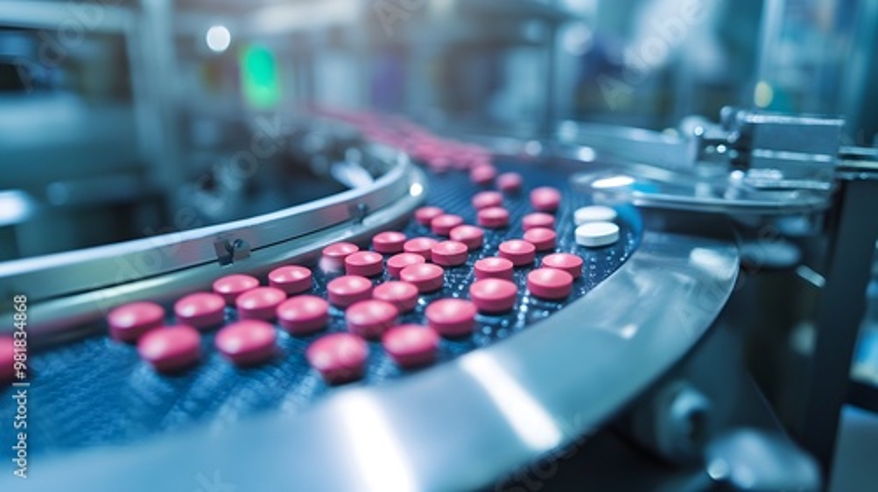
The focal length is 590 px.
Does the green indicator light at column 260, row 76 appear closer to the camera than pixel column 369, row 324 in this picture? nope
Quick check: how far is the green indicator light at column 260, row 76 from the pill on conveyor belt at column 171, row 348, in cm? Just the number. 37.8
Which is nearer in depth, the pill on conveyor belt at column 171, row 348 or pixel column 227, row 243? pill on conveyor belt at column 171, row 348
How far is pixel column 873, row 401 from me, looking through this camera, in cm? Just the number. 14.2
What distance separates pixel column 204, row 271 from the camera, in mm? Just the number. 114
